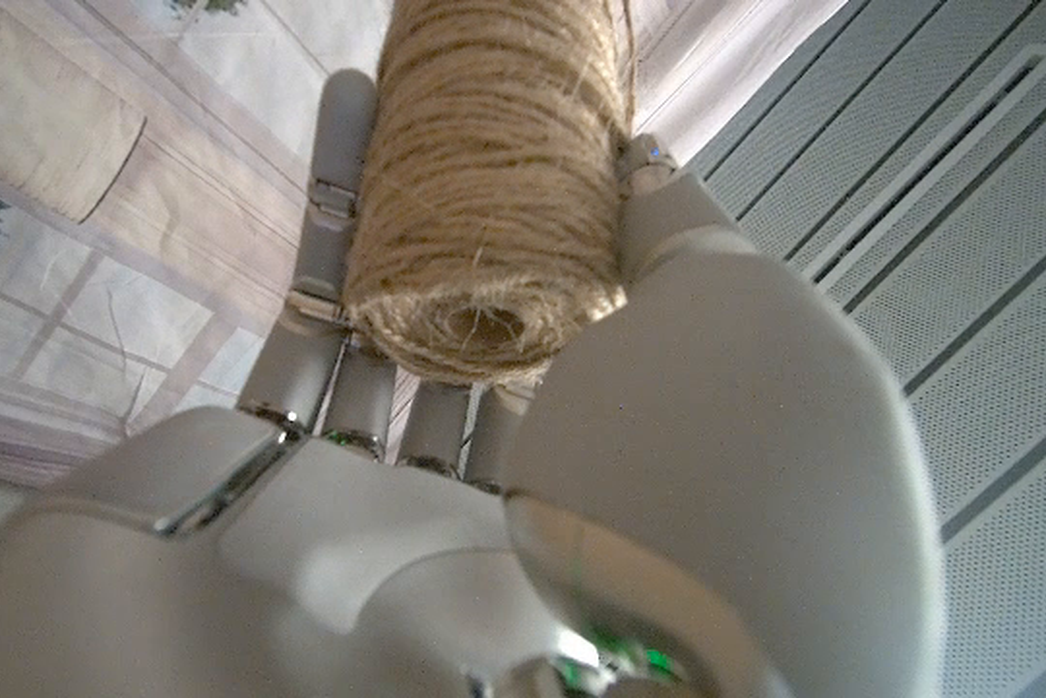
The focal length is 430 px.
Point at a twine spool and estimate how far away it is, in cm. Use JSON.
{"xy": [481, 280], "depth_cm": 8.3}
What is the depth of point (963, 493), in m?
0.91
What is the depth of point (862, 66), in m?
1.28
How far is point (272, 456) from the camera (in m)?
0.08
